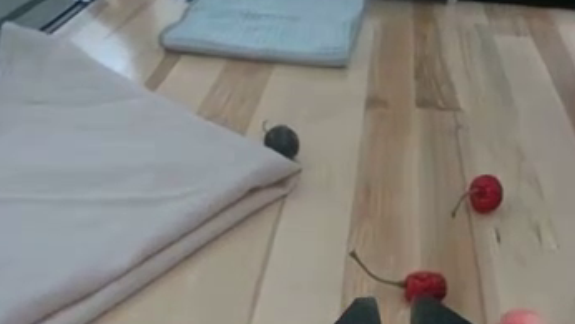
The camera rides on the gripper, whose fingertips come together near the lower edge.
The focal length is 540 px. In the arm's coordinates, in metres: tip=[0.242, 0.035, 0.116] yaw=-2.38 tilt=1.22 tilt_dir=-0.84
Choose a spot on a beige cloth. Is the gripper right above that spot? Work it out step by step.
Beige cloth: at (27, 238)
Where the gripper would land: below the image
Error right in the image ≈ -0.178 m
Error up in the image ≈ 0.150 m
Image right, in the arm's axes = (cos(yaw), sin(yaw)) = (cos(-2.38), sin(-2.38)) = (-0.724, -0.690)
Image up, in the arm's axes = (-sin(yaw), cos(yaw)) = (0.690, -0.724)
Move = error right × image right + error up × image up = -0.178 × (-0.724, -0.690) + 0.150 × (0.690, -0.724) = (0.232, 0.014) m
New position = tip + move = (0.242, 0.035) + (0.232, 0.014) = (0.474, 0.049) m
Length of the move = √(0.232² + 0.014²) = 0.232 m
Lined up (within 0.02 m)? 0.232 ≥ 0.02, so no
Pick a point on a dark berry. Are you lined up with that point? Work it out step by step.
Dark berry: at (283, 138)
Where the gripper would land: below the image
Error right in the image ≈ -0.044 m
Error up in the image ≈ 0.253 m
Image right, in the arm's axes = (cos(yaw), sin(yaw)) = (cos(-2.38), sin(-2.38)) = (-0.724, -0.690)
Image up, in the arm's axes = (-sin(yaw), cos(yaw)) = (0.690, -0.724)
Move = error right × image right + error up × image up = -0.044 × (-0.724, -0.690) + 0.253 × (0.690, -0.724) = (0.206, -0.153) m
New position = tip + move = (0.242, 0.035) + (0.206, -0.153) = (0.448, -0.118) m
Length of the move = √(0.206² + (-0.153)²) = 0.257 m
Lined up (within 0.02 m)? 0.257 ≥ 0.02, so no
